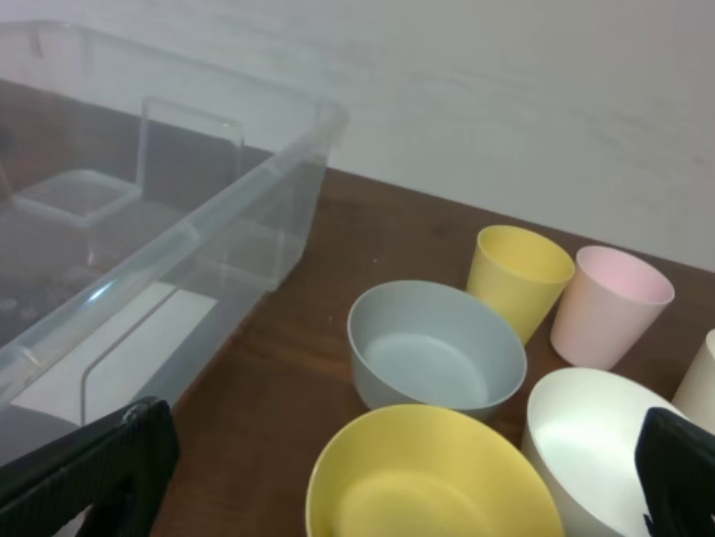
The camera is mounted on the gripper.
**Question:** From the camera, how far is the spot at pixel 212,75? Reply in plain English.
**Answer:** Estimated at 39.6 cm.

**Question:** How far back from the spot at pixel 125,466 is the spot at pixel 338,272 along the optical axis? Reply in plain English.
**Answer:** The spot at pixel 338,272 sits 35.1 cm further back.

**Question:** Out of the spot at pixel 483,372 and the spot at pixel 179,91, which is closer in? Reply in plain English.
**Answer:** The spot at pixel 483,372 is the nearer one.

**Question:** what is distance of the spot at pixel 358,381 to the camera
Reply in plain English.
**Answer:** The camera is 31.3 cm from the spot at pixel 358,381.

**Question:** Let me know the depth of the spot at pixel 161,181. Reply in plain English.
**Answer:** The spot at pixel 161,181 sits about 45.5 cm away.

